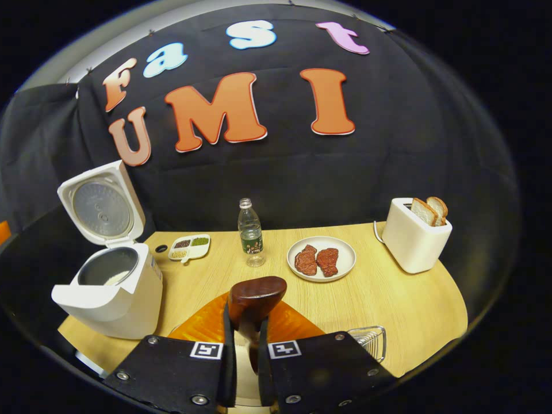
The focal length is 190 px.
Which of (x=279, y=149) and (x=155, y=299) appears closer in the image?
(x=155, y=299)

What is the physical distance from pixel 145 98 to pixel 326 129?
681 millimetres

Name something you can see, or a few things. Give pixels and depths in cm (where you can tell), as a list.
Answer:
- wire rack [370,338]
- toaster [413,235]
- lid [100,204]: 28.5 cm
- table [391,311]
- wooden spoon [256,294]: 8.4 cm
- rice cooker [112,287]: 18.2 cm

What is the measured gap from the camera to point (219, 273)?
47.8 cm

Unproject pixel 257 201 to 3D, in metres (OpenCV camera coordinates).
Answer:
(-0.068, -0.023, 0.676)

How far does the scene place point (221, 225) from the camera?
0.735 meters

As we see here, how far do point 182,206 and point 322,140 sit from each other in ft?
2.042

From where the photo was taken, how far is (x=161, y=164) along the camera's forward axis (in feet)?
1.995

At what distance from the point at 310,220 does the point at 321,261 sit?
9.69 inches

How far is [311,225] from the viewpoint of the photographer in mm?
711

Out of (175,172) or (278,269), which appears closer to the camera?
(278,269)

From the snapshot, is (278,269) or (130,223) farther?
(278,269)

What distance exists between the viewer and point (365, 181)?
0.612 metres

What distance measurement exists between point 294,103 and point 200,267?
660 millimetres

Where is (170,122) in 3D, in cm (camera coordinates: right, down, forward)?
(-36.7, -35.7, 52.1)

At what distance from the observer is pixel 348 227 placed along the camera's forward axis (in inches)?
26.27

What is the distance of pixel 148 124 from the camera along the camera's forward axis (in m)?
0.508

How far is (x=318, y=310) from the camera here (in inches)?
13.30
